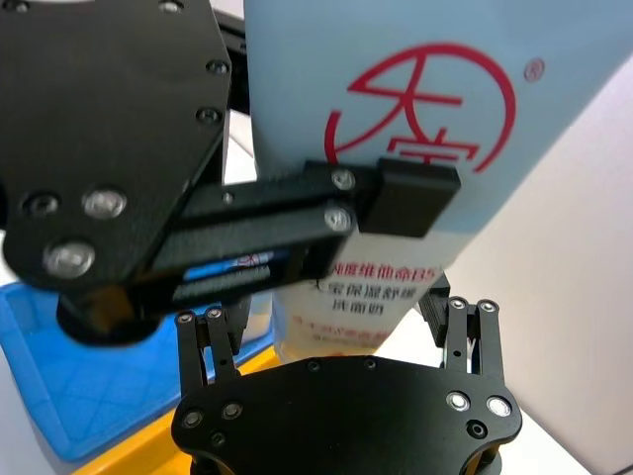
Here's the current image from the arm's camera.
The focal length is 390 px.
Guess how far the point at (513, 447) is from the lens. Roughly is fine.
43 cm

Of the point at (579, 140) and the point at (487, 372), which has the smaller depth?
the point at (487, 372)

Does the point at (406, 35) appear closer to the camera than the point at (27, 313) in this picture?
yes

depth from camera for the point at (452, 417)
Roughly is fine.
9 cm

